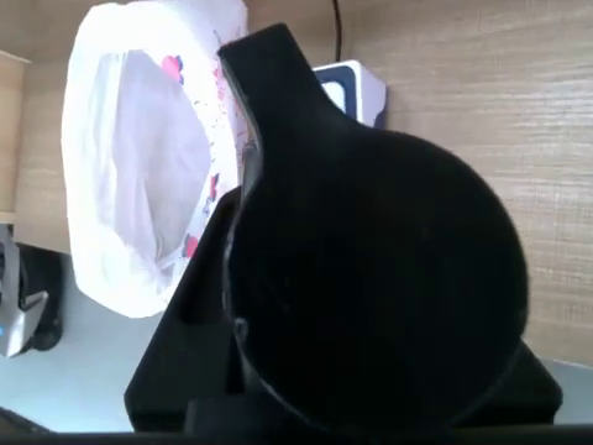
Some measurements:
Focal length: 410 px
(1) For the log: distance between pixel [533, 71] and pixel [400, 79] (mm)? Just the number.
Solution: 103
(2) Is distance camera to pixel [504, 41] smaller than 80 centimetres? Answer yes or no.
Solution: Yes.
